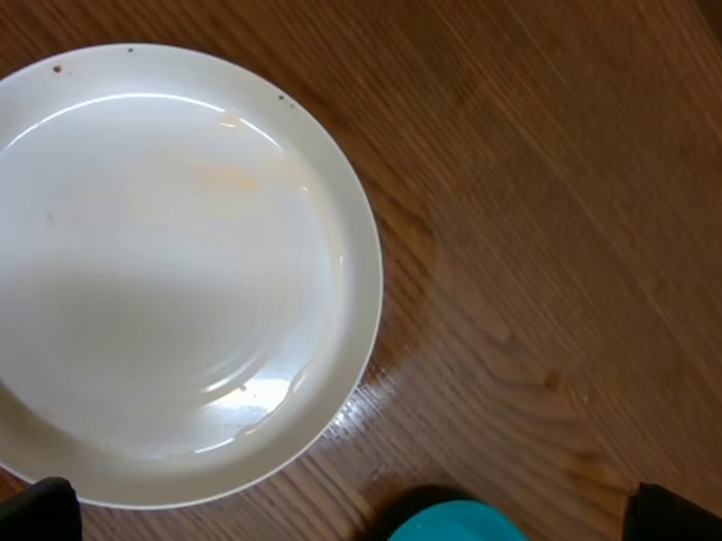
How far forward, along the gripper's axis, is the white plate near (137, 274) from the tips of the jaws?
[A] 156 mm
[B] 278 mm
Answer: A
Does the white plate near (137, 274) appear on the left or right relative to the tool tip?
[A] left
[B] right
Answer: A
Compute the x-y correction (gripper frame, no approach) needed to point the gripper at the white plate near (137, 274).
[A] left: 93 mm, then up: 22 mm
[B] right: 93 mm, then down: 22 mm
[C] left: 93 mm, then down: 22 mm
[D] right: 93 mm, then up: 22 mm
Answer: C
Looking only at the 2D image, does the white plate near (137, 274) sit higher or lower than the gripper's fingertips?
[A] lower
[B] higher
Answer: B
